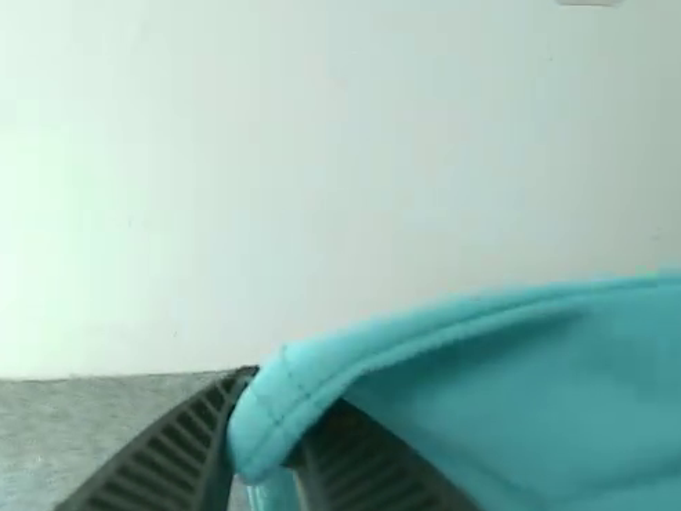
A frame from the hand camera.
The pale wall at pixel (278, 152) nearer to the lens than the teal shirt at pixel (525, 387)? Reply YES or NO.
NO
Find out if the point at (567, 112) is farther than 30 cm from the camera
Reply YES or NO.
YES
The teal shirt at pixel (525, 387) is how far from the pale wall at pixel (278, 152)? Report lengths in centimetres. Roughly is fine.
Roughly 41 cm in a straight line.
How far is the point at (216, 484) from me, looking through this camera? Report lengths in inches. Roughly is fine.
4 in or so.
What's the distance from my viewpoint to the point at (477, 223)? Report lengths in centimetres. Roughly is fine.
58 cm.
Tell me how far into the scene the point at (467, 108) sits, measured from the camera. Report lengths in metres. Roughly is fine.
Depth: 0.52 m.
